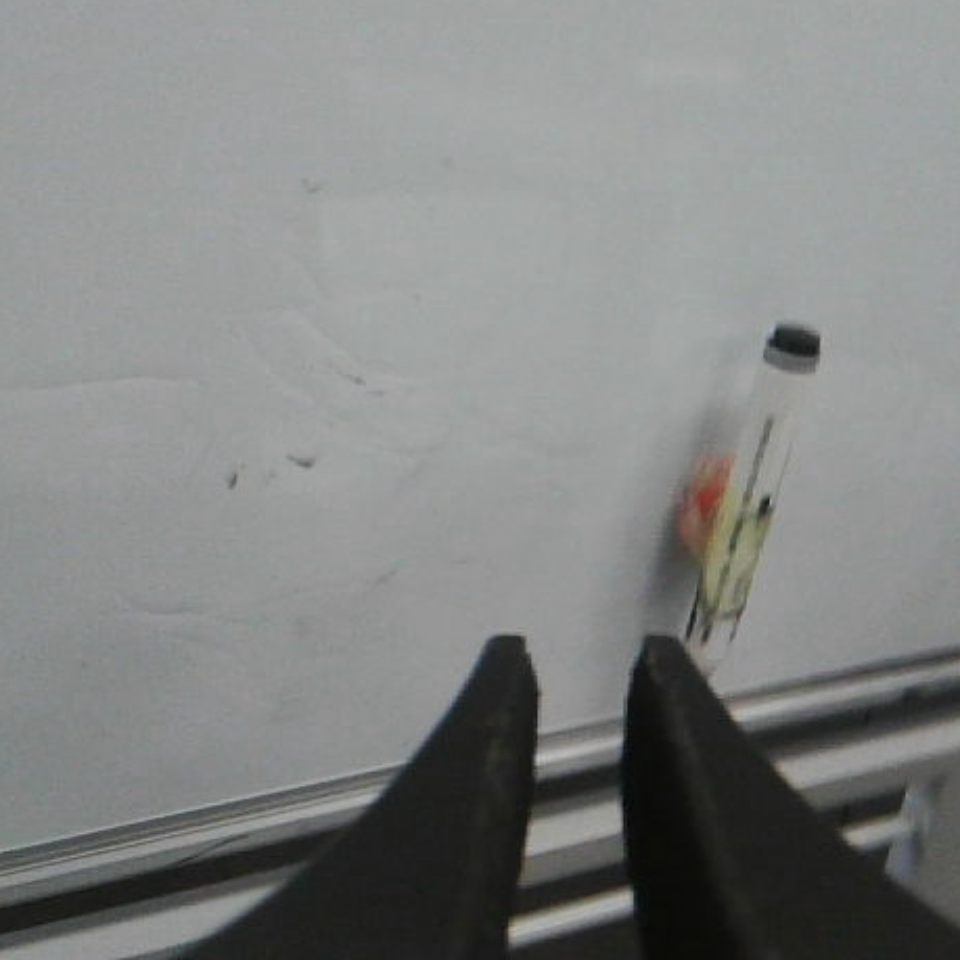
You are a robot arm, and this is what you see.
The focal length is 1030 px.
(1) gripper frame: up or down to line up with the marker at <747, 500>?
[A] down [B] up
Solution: [A]
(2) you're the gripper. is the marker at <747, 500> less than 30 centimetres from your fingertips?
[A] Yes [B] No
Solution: [A]
